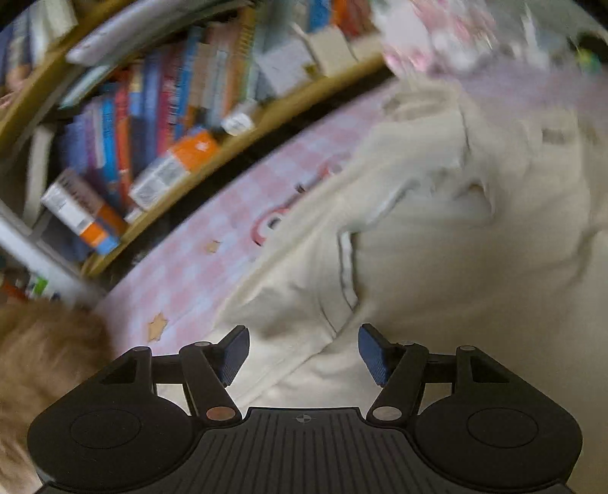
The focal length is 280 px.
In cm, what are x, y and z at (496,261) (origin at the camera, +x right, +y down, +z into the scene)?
(12.3, 0.0, 15.1)

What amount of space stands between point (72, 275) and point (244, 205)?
1.045 feet

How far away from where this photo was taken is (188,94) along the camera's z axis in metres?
0.344

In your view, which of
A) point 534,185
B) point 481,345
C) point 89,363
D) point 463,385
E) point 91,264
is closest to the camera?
point 463,385

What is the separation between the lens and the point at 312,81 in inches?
15.18

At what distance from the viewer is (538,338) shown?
0.112 m

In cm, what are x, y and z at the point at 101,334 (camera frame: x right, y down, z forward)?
(-27.2, 9.9, 29.9)

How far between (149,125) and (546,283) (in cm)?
49.2

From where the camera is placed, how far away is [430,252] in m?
0.177

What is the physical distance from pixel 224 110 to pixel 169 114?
8.5 cm

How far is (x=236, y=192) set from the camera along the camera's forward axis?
34.8 centimetres

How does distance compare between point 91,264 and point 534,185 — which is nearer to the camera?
point 534,185

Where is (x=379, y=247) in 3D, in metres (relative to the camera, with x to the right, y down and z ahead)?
(0.054, -0.009, 0.198)

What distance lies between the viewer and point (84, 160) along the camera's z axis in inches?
12.71

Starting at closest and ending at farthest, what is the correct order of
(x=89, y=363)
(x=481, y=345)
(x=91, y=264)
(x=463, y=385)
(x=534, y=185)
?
1. (x=463, y=385)
2. (x=481, y=345)
3. (x=534, y=185)
4. (x=89, y=363)
5. (x=91, y=264)

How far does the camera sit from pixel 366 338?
0.417 ft

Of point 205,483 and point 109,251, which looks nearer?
point 205,483

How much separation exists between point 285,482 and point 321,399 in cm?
12.3

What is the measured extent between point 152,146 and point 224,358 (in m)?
0.398

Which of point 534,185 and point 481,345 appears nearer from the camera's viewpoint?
point 481,345

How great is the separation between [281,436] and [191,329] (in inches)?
8.47

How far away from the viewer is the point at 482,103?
0.248 m

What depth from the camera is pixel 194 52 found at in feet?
1.002
